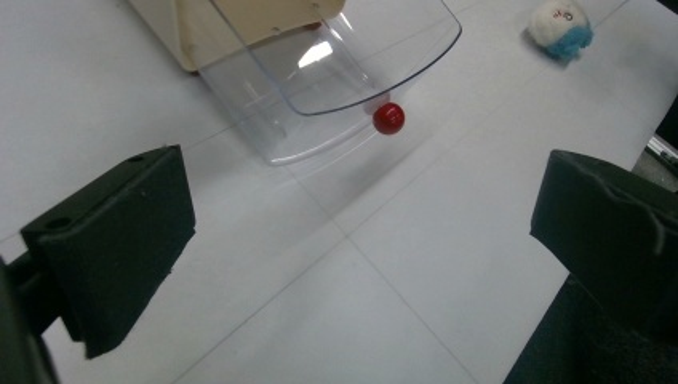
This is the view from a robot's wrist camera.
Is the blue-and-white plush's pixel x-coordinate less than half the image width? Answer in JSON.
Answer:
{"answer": "no"}
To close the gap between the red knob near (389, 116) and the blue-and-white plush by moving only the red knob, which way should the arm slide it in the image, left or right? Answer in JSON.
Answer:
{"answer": "right"}
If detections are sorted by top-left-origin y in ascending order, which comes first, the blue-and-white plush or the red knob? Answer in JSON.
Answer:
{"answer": "the blue-and-white plush"}
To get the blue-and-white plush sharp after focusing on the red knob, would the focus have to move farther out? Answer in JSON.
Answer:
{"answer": "yes"}
